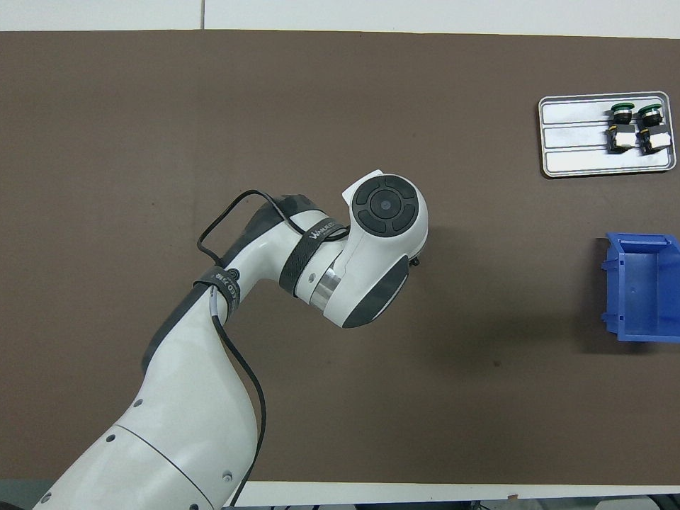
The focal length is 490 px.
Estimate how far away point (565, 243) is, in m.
0.854
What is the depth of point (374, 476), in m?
0.817
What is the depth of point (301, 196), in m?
0.556
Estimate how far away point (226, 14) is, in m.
0.888
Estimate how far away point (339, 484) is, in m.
0.818
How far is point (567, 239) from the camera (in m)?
0.856
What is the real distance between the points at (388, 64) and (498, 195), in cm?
31.2
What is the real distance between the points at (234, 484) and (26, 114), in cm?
86.0
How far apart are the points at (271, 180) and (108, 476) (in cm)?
60.3
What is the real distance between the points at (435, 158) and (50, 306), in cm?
72.0
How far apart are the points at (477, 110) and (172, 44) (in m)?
0.567
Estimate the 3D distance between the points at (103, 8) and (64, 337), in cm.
60.0
